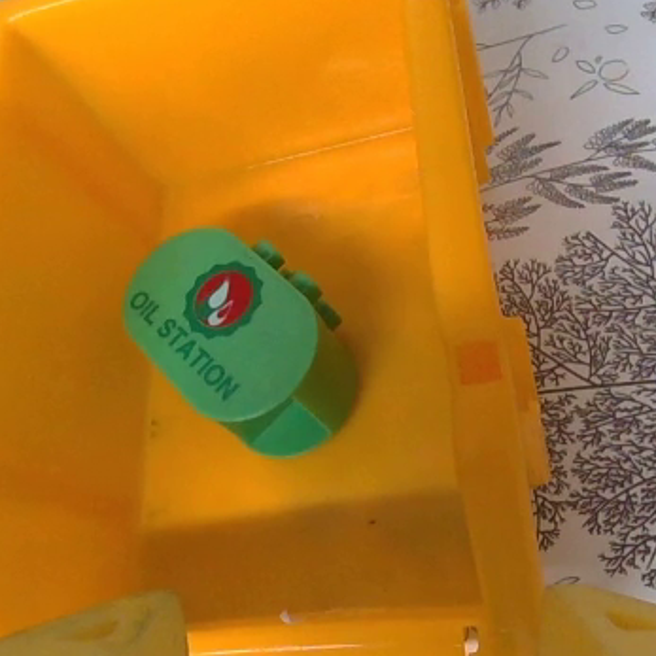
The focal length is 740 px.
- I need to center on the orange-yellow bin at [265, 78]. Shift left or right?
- My answer: left.
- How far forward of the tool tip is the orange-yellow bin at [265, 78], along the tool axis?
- Looks like 5.8 inches.
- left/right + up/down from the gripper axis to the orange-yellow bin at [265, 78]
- The gripper should go 1.0 inches to the left and 2.0 inches up.
